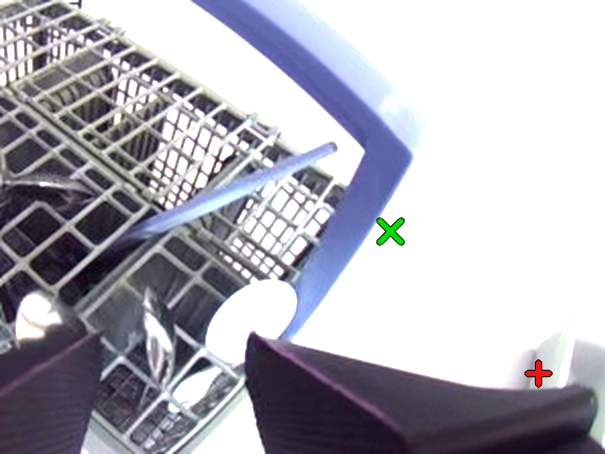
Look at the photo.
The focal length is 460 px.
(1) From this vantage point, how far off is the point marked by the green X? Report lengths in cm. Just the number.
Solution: 39.1
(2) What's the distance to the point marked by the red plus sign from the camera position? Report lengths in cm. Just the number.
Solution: 35.8
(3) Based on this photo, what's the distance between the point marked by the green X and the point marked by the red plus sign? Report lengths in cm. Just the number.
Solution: 18.8
